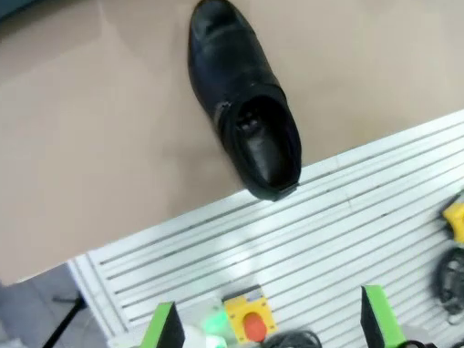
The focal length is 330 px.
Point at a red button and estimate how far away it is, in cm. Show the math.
Position in the image: (255, 328)
Edges: (254, 312), (254, 341)
Span in the image = 341 − 312 = 29 px
Physical span ≈ 4.8 cm
Distance from the camera = focal length × physical span ÷ span in the image = 330 × 4.8 ÷ 29 = 54.6 cm
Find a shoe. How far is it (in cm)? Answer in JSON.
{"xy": [239, 93], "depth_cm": 33.0}
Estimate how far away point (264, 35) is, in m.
0.41
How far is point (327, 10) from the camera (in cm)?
41.9
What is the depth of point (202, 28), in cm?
35.9
